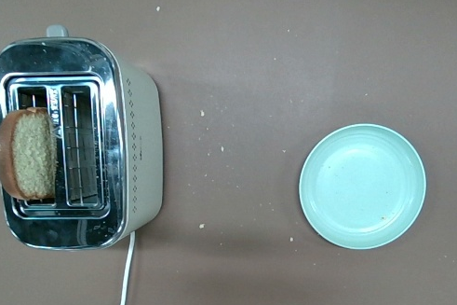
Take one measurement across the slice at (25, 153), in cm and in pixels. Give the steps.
Actual size ≈ 9.9 cm
Opposite edges: (24, 109), (28, 199)
Apparent size = √((28 − 24)² + (199 − 109)²) = 90 px
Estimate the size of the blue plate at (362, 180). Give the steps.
Actual size ≈ 19.9 cm
Opposite edges: (299, 186), (425, 186)
Apparent size = 425 − 299 = 126 px
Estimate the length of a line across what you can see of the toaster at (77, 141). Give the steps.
Actual size ≈ 24.1 cm
Opposite edges: (74, 37), (82, 248)
Apparent size = √((82 − 74)² + (248 − 37)²) = 211 px
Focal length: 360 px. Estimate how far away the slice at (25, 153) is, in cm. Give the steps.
Distance = focal length × actual size ÷ apparent size = 360 × 9.9 ÷ 90 = 39.6 cm
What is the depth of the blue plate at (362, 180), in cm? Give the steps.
Distance = focal length × actual size ÷ apparent size = 360 × 19.9 ÷ 126 = 56.9 cm
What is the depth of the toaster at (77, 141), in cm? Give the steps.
Distance = focal length × actual size ÷ apparent size = 360 × 24.1 ÷ 211 = 41.1 cm
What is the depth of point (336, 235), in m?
0.58
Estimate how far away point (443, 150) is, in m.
0.57
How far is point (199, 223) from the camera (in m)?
0.60
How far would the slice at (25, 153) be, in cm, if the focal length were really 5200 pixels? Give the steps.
Distance = focal length × actual size ÷ apparent size = 5200 × 9.9 ÷ 90 = 572.0 cm
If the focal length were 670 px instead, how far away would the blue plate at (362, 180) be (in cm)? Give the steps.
Distance = focal length × actual size ÷ apparent size = 670 × 19.9 ÷ 126 = 105.8 cm
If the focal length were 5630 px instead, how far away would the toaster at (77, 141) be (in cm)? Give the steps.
Distance = focal length × actual size ÷ apparent size = 5630 × 24.1 ÷ 211 = 643.0 cm
